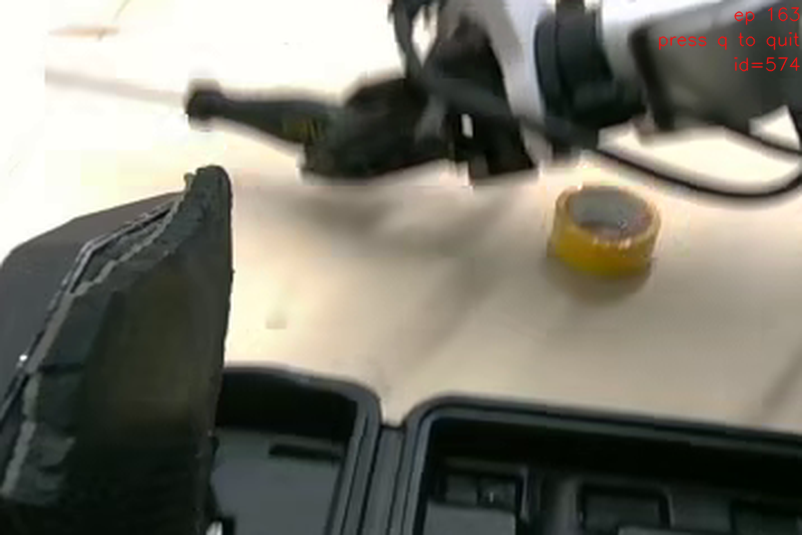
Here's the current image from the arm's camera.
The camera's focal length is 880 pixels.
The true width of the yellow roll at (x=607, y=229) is forty-seven millimetres.
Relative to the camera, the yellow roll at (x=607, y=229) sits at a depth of three hundred eighty-three millimetres.
